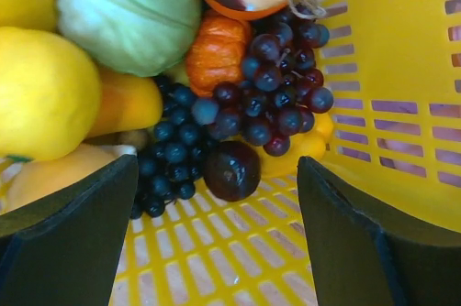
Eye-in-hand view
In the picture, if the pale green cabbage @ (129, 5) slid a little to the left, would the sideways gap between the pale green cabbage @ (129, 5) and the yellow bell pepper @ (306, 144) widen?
Yes.
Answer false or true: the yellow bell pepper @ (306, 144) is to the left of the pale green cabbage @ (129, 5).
False.
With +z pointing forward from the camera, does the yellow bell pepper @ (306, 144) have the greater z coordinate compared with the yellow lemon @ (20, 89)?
Yes.
